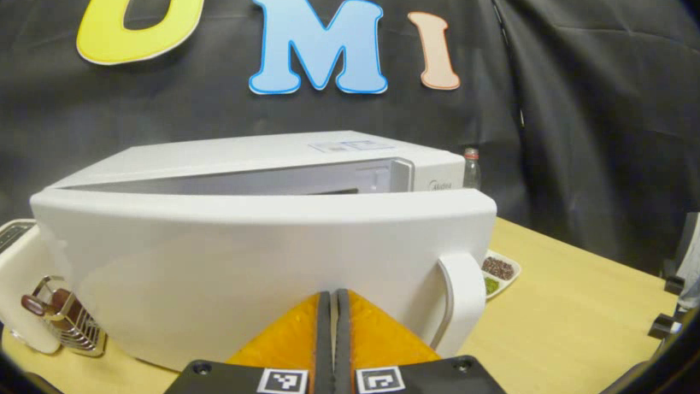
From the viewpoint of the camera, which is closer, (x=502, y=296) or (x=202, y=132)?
(x=502, y=296)

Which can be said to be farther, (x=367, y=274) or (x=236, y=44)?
(x=236, y=44)

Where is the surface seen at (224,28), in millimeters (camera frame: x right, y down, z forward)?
(-273, -415, 445)

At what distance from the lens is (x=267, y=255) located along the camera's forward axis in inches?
5.21

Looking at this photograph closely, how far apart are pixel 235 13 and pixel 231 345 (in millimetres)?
678

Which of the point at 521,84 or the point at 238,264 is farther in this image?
the point at 521,84

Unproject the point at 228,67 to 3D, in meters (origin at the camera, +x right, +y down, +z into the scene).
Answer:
(-0.260, -0.312, 0.485)

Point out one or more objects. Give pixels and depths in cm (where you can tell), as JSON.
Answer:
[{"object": "wooden table", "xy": [576, 319]}, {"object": "white microwave", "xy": [260, 152]}, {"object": "small metal rack", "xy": [67, 314]}, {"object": "door handle", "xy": [465, 297], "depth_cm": 13.1}]

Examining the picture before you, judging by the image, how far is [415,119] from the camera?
749 millimetres

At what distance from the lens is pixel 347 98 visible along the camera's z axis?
643mm

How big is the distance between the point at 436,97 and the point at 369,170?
65.3 centimetres

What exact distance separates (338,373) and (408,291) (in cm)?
9.0

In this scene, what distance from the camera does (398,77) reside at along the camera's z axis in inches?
27.51

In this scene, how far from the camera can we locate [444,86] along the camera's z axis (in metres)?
0.779

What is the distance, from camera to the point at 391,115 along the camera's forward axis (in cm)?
71.0

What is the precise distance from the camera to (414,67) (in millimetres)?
717

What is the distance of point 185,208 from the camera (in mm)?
122

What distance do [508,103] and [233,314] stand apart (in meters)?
1.161
